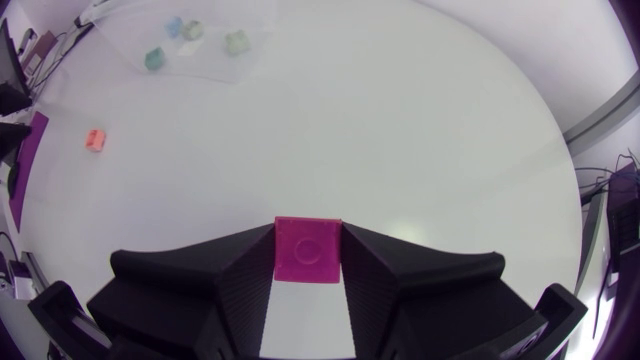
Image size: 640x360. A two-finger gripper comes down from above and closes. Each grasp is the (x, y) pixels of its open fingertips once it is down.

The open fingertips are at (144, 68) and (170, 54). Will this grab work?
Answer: Yes

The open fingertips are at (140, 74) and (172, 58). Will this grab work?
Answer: Yes

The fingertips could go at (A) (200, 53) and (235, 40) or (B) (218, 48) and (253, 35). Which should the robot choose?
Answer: B

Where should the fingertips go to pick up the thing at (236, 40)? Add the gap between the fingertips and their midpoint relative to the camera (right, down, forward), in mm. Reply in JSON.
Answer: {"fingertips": [[222, 50], [251, 40]], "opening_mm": 49, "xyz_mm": [-116, -193, 306]}

